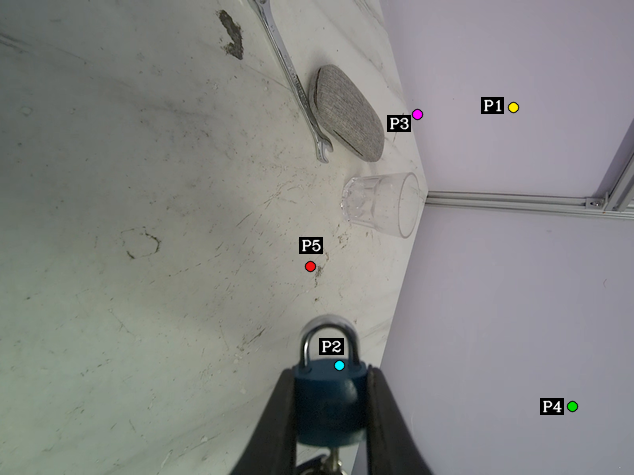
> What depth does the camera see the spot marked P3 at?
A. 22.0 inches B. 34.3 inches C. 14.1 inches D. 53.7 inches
A.
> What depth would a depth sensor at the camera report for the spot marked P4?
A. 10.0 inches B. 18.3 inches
B.
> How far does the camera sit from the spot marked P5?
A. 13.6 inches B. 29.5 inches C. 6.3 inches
A.
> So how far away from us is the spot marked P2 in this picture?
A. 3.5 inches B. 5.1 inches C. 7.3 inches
A.
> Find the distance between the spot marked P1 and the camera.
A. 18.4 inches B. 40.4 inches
A.
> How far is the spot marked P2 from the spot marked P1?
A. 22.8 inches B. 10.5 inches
A.
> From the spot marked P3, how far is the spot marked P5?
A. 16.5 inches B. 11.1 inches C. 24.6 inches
A.
